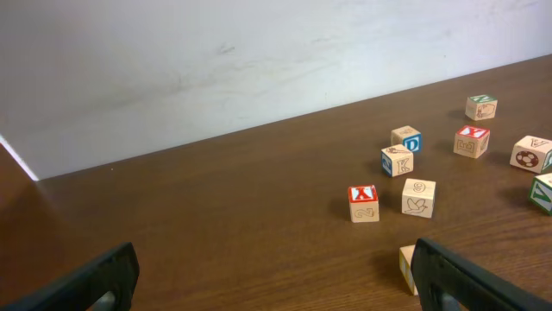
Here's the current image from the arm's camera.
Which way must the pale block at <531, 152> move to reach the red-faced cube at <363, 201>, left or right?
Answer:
left
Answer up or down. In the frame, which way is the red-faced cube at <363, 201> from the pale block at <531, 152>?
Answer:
down
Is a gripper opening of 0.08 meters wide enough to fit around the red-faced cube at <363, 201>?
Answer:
yep
